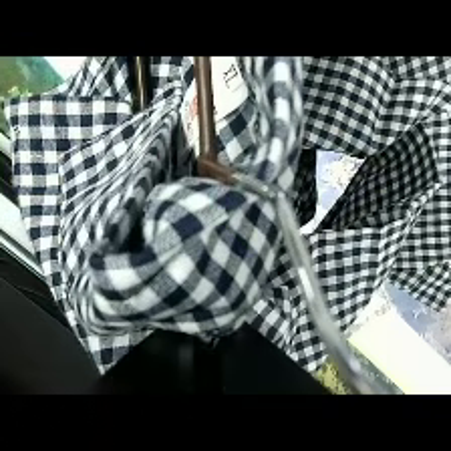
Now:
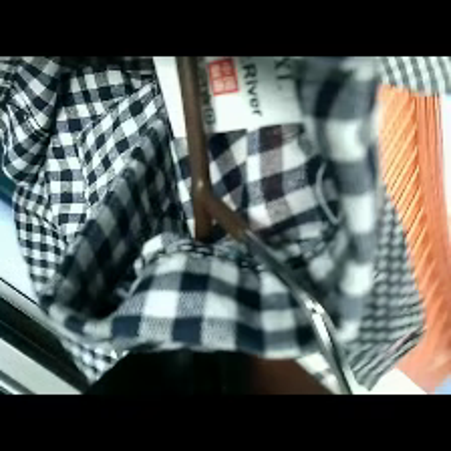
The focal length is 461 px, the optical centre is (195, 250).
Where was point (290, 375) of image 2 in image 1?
on the gripper
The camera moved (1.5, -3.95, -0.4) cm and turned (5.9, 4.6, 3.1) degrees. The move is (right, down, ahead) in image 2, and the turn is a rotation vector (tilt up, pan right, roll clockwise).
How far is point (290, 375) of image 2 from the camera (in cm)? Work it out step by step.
In image 1: it moves with the camera, so can't triangulate
Depth by eye ≈ 9.7 cm
